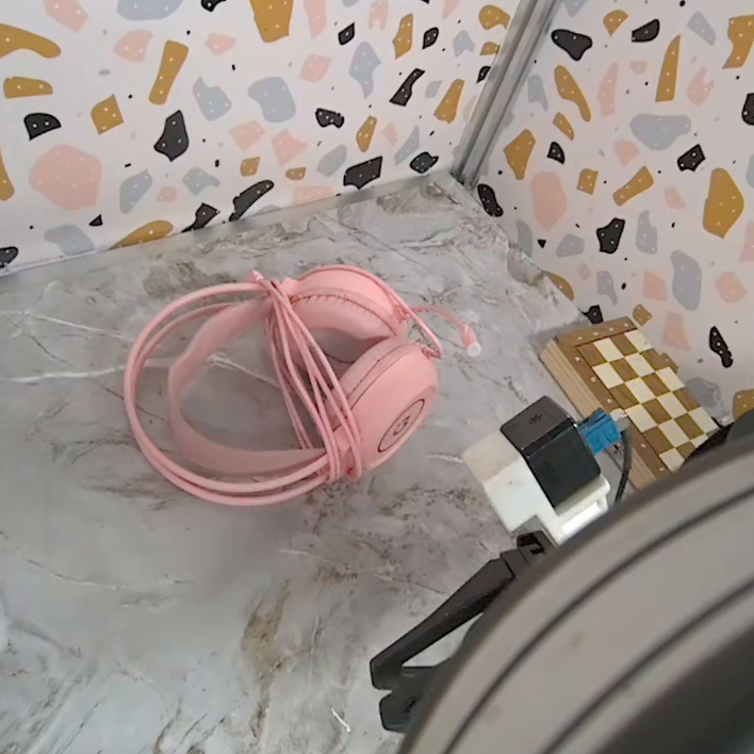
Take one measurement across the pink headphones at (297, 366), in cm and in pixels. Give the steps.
True size ≈ 16.5 cm
Endpoints: (269, 280), (336, 481)
Size in pixels = √((336 − 269)² + (481 − 280)²) = 212 px
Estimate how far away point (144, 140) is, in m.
0.594
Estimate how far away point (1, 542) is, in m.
0.452
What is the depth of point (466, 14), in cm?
73.8
